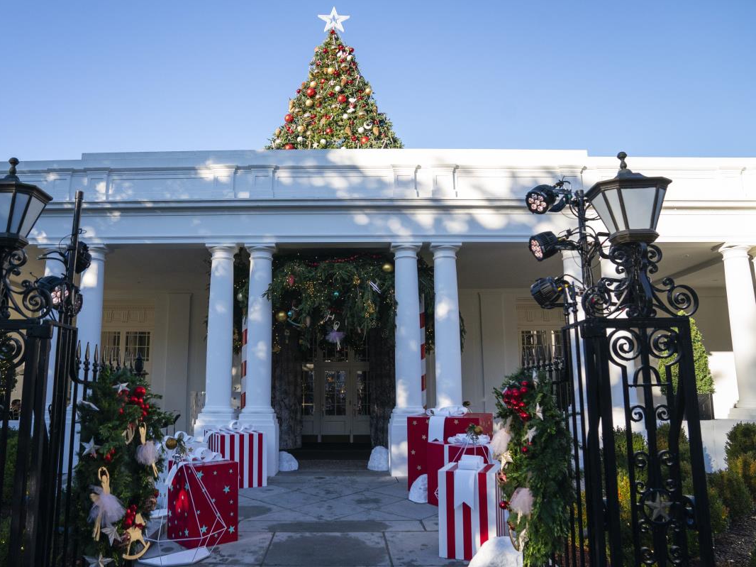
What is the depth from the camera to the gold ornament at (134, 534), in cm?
454.3
